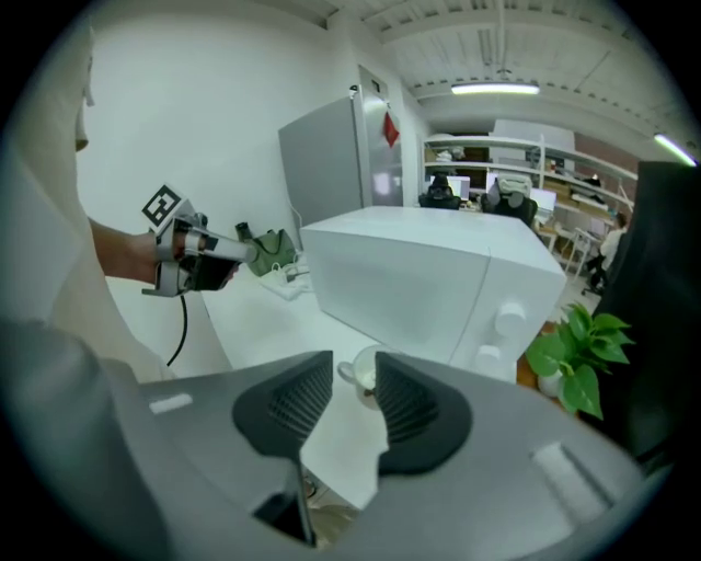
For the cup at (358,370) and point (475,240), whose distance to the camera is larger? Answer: The cup at (358,370)
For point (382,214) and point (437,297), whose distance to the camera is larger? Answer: Point (382,214)
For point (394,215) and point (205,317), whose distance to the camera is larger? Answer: Point (205,317)
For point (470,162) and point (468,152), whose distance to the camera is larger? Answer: Point (468,152)
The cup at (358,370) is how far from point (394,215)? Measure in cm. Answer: 32.9 centimetres
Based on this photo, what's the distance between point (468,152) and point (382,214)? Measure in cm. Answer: 458.0 centimetres
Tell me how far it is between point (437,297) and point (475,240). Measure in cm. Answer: 9.5 centimetres
